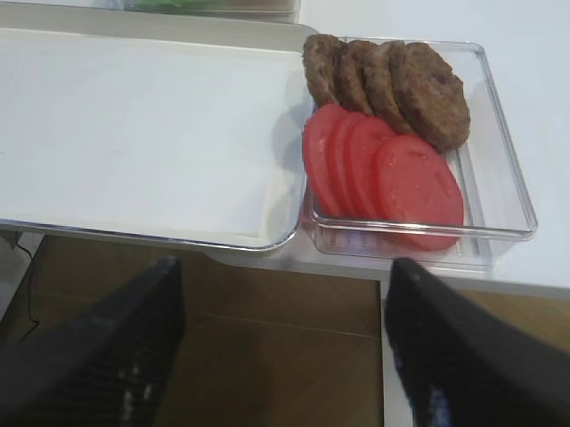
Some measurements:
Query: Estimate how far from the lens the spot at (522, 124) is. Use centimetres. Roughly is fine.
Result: About 38 centimetres.
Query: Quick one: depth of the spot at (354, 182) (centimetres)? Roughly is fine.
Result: About 28 centimetres.
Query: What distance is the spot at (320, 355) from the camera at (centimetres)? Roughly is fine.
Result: About 103 centimetres.
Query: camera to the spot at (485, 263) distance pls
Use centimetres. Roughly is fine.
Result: About 30 centimetres.
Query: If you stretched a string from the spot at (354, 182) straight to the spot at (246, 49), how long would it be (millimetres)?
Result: About 222 millimetres.
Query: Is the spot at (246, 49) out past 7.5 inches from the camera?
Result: Yes.
